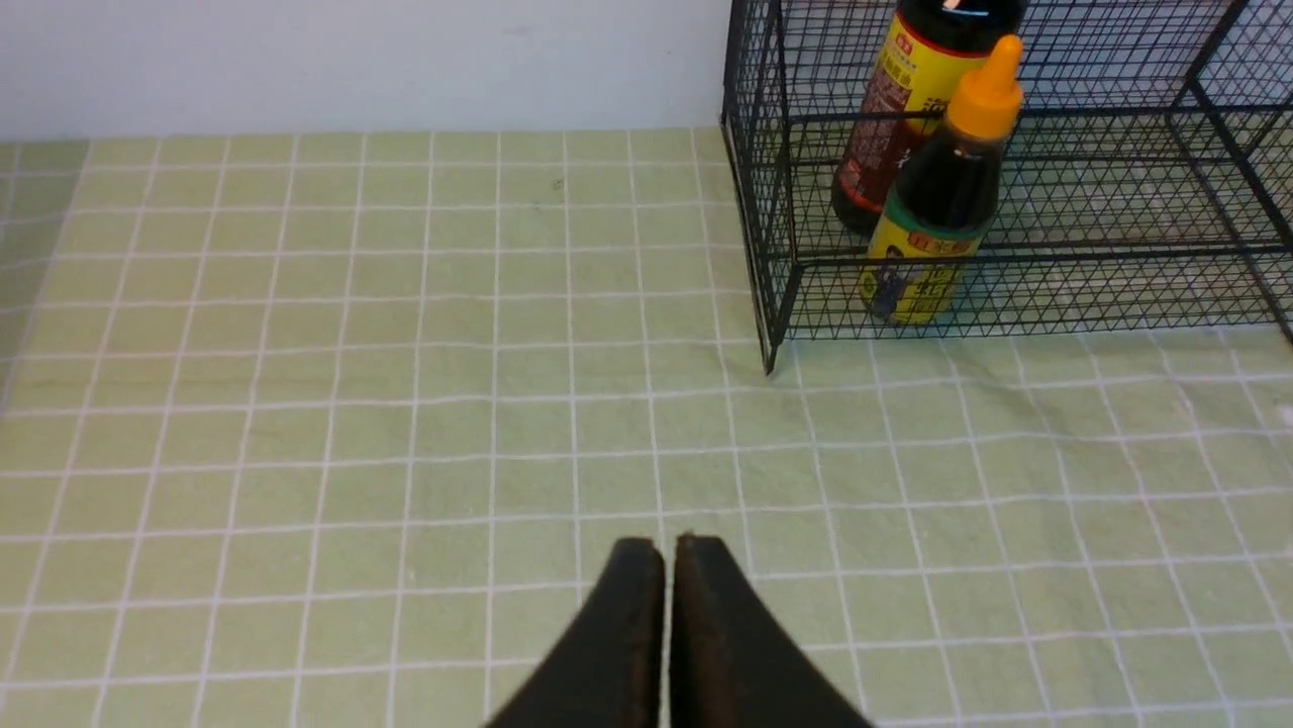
object width the short bottle at (x=940, y=203) (centimeters): 4.9
the short bottle at (x=940, y=203) camera range (centimeters): 47.0
